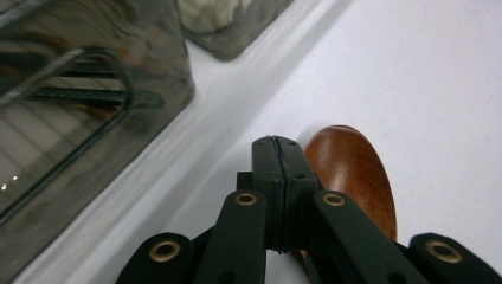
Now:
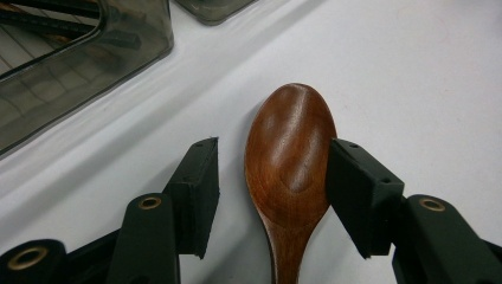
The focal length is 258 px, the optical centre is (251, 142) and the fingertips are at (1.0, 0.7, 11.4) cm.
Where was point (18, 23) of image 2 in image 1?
[44, 98]
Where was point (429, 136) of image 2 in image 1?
[481, 155]
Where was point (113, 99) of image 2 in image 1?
[144, 163]
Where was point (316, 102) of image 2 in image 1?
[360, 143]
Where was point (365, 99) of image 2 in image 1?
[406, 123]
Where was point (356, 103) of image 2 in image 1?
[398, 128]
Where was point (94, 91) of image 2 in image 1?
[124, 160]
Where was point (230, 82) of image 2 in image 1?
[260, 124]
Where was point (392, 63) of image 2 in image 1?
[428, 73]
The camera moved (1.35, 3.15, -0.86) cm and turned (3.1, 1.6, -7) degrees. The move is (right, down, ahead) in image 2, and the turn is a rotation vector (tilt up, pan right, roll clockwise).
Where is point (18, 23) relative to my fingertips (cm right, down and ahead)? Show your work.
In image 1: (44, 98)
Lens distortion: small
Without the rotation = (44, 98) rotated by (-3.1, -1.6, 7) degrees = (40, 86)
Shift in y = 86 - 23 = 63 px
Pixels from centre = 86 - 142 = -56 px
Depth = (focal length * move down - pixels from centre * move ahead) / shift = (258 * 3.15 - (-56) * (-0.86)) / 63 = (812.7 - 48.16) / 63 = 764.54 / 63 = 12.1 cm
Right of the camera = (x - centre x) * depth / focal length = (18 - 251) * 12.1 / 258 = -10.9 cm
Down from the camera = (y - centre y) * depth / focal length = (23 - 142) * 12.1 / 258 = -5.6 cm
Offset = (right, down, depth) - fingertips = (-10.9, -5.6, 12.1) - (1.0, 0.7, 11.4) = (-11.9, -6.3, 0.7) cm
Between the fingers? no
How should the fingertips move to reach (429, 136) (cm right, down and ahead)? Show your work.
In image 1: (481, 155)
Lens distortion: small
Without the rotation = (481, 155) rotated by (-3.1, -1.6, 7) degrees = (466, 196)
Shift in y = 196 - 136 = 60 px
Pixels from centre = 196 - 142 = 54 px
Depth = (focal length * move down - pixels from centre * move ahead) / shift = (258 * 3.15 - 54 * (-0.86)) / 60 = (812.7 - (-46.44)) / 60 = 859.14 / 60 = 14.3 cm
Right of the camera = (x - centre x) * depth / focal length = (429 - 251) * 14.3 / 258 = 9.9 cm
Down from the camera = (y - centre y) * depth / focal length = (136 - 142) * 14.3 / 258 = -0.3 cm
Offset = (right, down, depth) - fingertips = (9.9, -0.3, 14.3) - (1.0, 0.7, 11.4) = (8.9, -1.0, 2.9) cm
Between the fingers? no
